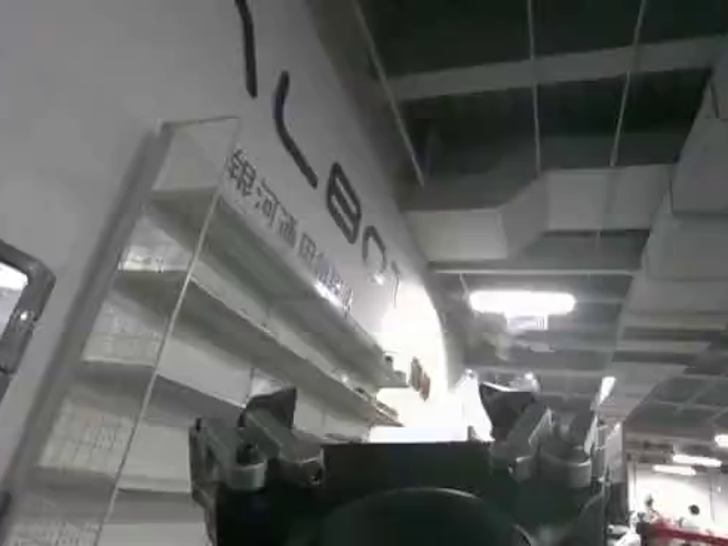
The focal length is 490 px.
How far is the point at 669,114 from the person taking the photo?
4732 mm

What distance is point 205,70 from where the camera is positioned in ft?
7.979

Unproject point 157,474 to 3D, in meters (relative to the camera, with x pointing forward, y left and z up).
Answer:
(2.057, 0.871, -0.848)

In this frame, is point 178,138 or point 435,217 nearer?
point 178,138

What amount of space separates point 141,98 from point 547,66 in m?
3.298

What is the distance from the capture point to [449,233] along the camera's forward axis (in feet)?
20.849

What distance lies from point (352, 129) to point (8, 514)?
11.930 ft

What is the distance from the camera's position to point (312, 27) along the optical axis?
11.582 feet

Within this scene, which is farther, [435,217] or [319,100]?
[435,217]

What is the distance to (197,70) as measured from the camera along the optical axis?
2.384 m

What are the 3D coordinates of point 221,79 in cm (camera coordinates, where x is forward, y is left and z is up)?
(256.3, 73.8, 100.0)

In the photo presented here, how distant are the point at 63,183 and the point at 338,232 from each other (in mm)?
2509

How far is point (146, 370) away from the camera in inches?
61.48

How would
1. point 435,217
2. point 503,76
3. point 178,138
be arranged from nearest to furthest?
point 178,138, point 503,76, point 435,217

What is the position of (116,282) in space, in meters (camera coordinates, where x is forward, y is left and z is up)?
(1.795, 0.904, -0.036)

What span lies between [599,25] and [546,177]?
6.279 feet

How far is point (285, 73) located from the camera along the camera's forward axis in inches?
125.77

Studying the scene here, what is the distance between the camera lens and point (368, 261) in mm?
4746

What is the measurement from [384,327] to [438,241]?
6.180 feet

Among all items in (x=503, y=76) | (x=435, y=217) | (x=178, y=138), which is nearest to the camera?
(x=178, y=138)

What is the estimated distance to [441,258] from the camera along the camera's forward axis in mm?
7067

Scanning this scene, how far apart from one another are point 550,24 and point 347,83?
1727 millimetres
